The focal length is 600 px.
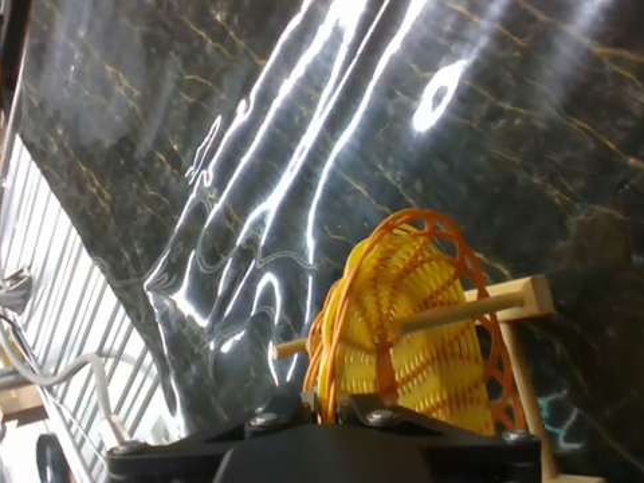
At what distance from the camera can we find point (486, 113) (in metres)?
0.387

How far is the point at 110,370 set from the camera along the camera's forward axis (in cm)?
80.8

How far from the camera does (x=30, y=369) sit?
3.302 feet

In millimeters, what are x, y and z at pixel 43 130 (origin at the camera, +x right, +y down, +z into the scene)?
(-406, -161, 895)

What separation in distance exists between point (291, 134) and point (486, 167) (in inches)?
7.51

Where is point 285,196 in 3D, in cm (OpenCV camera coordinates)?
(-3.2, -4.0, 53.3)

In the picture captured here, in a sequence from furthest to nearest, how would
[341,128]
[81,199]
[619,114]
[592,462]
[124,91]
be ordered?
[81,199] → [124,91] → [341,128] → [592,462] → [619,114]

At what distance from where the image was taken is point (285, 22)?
51.3 cm

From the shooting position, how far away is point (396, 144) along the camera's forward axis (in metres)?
0.441

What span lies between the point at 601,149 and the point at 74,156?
2.290 feet

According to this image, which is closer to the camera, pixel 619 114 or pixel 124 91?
pixel 619 114

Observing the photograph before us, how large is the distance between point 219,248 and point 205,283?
47 millimetres

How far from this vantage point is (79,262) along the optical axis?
2.789 ft

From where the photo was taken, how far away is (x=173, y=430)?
699mm

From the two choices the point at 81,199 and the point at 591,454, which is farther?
the point at 81,199

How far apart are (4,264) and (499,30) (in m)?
0.975

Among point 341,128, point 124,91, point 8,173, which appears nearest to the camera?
point 341,128

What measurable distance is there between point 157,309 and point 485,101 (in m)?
0.467

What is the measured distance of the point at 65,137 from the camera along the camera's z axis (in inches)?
33.26

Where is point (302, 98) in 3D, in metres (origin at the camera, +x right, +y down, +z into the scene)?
(-0.016, -0.120, 0.507)

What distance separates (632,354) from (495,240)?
10.3 cm

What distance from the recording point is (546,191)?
363mm

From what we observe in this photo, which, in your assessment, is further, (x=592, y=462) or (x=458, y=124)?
(x=458, y=124)
